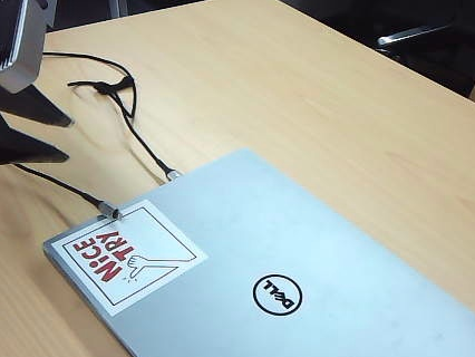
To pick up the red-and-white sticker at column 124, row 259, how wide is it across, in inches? 3.6 in
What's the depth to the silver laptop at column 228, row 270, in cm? 41.8 cm
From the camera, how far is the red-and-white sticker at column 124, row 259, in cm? 41.1 cm
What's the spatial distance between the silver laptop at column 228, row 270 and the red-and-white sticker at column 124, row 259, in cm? 8.4 cm
